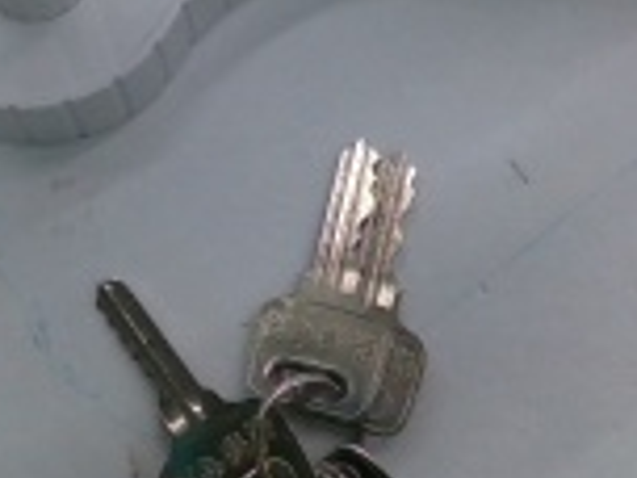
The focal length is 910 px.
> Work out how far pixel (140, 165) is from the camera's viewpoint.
Approximately 17.4 cm.
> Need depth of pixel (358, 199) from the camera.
Pixel (358, 199) sits about 17.5 cm away.
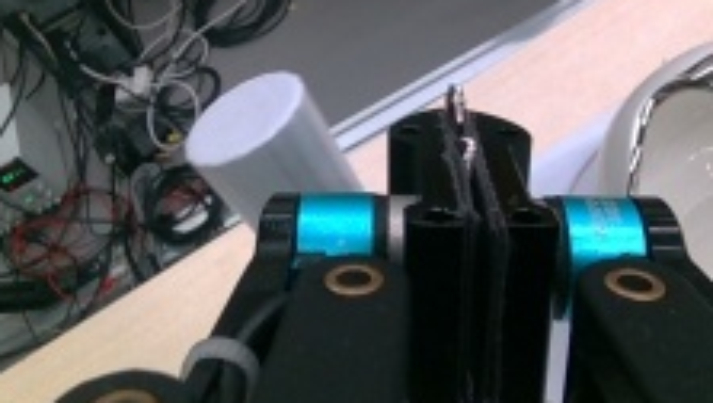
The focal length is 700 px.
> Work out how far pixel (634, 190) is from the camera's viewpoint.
Approximately 24.8 cm.
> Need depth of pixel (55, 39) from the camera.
Pixel (55, 39) sits about 142.4 cm away.
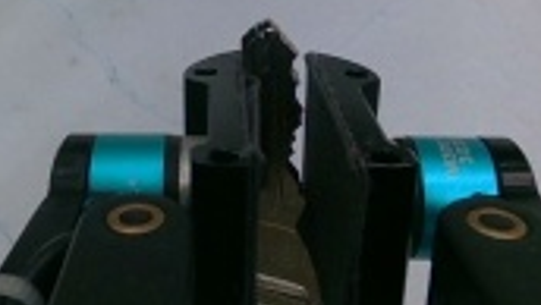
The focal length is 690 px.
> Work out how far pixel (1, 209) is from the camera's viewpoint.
Approximately 19.4 cm.
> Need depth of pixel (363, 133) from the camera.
Pixel (363, 133) sits about 8.6 cm away.
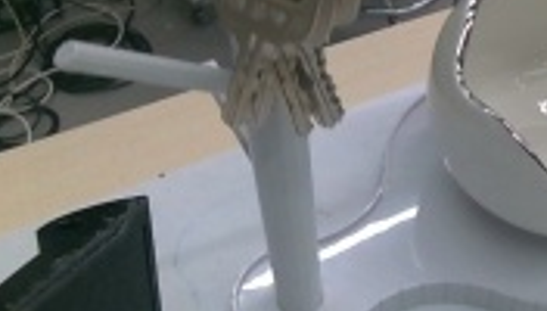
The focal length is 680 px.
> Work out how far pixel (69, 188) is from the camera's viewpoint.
Approximately 40.2 cm.
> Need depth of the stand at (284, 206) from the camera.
The stand at (284, 206) sits about 24.4 cm away.
